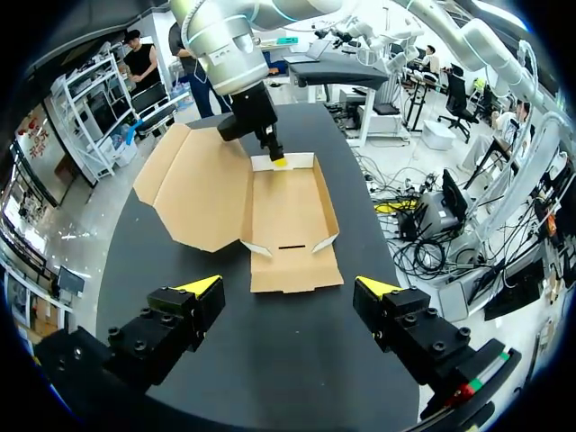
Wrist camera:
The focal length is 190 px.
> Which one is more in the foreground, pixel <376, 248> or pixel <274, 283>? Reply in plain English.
That's pixel <274, 283>.
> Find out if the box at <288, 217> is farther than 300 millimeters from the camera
yep
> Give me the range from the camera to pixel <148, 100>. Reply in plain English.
The depth is 1131 millimeters.
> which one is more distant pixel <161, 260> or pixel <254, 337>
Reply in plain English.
Pixel <161, 260> is further away.
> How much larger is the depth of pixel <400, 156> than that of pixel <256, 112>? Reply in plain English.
Around 1313 millimeters, I think.
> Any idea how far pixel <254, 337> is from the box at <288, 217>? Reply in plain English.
Straight line: 220 millimeters.
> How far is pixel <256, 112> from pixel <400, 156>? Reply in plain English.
About 1791 millimeters apart.
